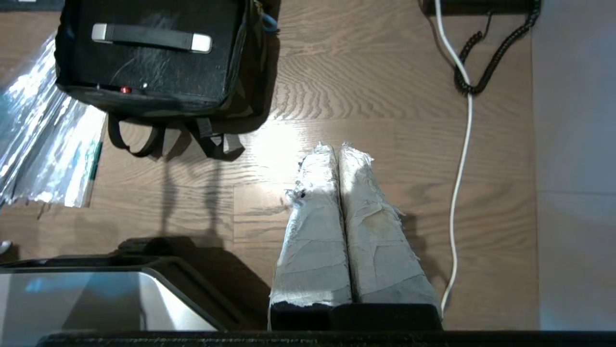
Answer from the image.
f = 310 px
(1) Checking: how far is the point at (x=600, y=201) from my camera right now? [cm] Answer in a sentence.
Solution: The point at (x=600, y=201) sits about 47.2 centimeters away.
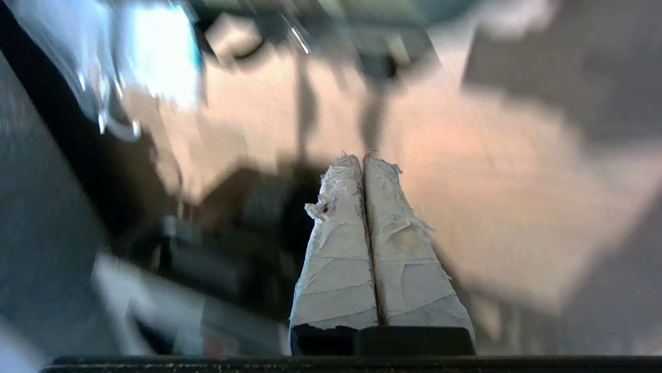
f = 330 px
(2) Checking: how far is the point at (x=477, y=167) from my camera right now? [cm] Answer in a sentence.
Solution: The point at (x=477, y=167) sits about 40.9 centimeters away.
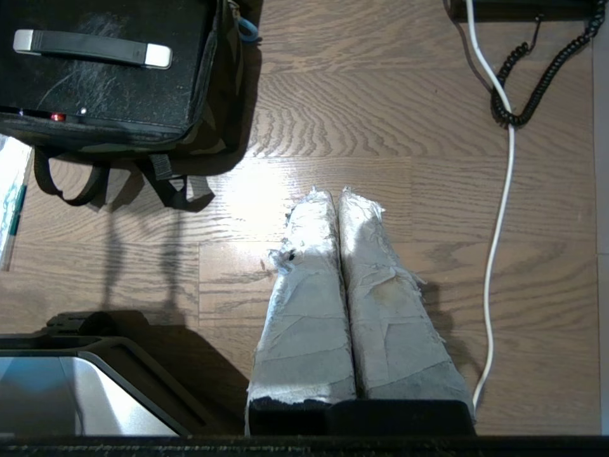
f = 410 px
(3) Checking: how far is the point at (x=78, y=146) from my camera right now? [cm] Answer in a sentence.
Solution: The point at (x=78, y=146) sits about 50.7 centimeters away.
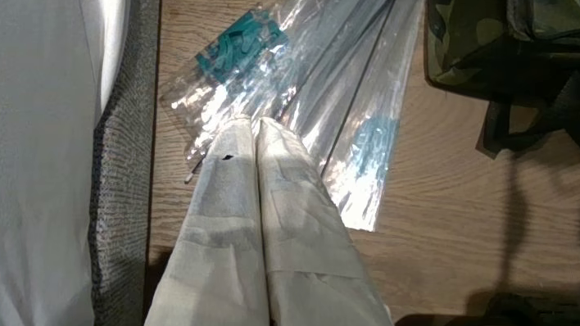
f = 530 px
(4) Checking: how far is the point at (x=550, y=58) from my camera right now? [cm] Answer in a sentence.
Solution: The point at (x=550, y=58) sits about 54.8 centimeters away.
